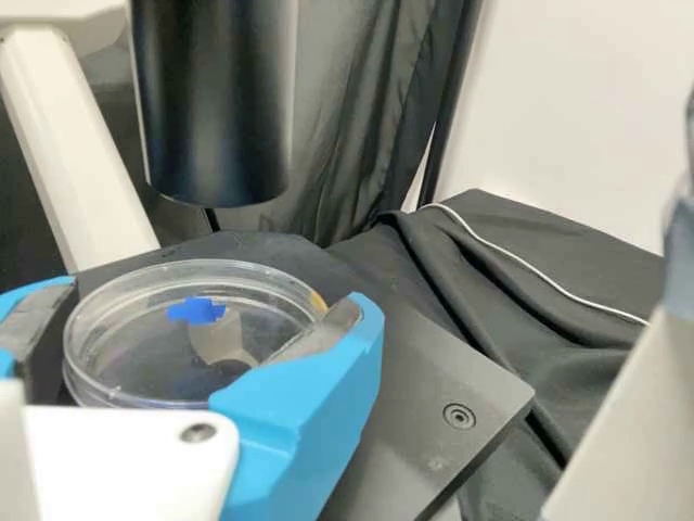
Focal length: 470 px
Seen from the camera, the black cylinder at (218, 118) lies at a depth of 127 millimetres.
The depth of pixel (307, 355) is 92 millimetres.
From the black cylinder at (218, 118) to pixel (202, 70) it is 12 millimetres.
The camera is separated from pixel (55, 100) by 260 millimetres.
The camera depth at pixel (381, 479) is 156 millimetres.
Pixel (202, 70) lies at roughly 121 millimetres from the camera.
Of pixel (399, 124) and pixel (538, 180), the camera is farther from pixel (399, 124).
